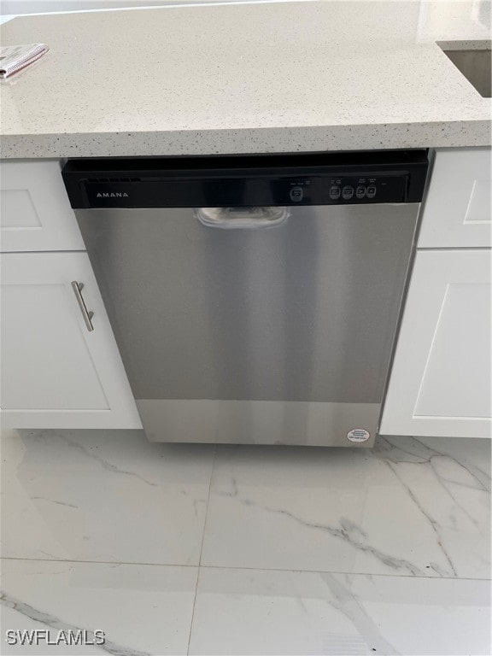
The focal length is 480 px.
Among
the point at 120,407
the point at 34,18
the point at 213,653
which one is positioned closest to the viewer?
the point at 213,653

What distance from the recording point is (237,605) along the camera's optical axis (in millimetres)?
1094

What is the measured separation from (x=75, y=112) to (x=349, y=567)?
1138 millimetres

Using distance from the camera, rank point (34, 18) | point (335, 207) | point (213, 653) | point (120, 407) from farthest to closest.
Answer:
point (34, 18) → point (120, 407) → point (213, 653) → point (335, 207)

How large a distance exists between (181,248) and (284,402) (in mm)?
470

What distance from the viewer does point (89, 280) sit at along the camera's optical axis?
3.31 feet

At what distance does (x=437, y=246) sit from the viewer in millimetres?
895

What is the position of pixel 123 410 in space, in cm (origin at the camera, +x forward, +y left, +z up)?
(126, 32, -22)

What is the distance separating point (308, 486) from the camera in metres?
1.31

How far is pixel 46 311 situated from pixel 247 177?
56cm

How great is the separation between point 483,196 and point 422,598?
0.88 metres

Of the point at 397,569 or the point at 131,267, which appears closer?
the point at 131,267

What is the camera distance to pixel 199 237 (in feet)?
2.93

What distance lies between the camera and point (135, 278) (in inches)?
37.9

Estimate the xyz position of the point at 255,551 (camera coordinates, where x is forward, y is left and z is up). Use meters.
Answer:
(1.18, -0.02, -0.55)

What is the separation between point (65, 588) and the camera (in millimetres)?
1145

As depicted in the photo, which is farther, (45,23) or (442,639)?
(45,23)

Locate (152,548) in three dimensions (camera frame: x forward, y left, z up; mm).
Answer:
(1201, 234, -551)

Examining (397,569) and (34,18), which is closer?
(397,569)

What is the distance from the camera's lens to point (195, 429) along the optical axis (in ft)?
4.16

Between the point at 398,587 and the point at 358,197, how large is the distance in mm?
881

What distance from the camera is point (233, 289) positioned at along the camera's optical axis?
962 millimetres

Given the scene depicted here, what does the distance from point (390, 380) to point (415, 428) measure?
19cm
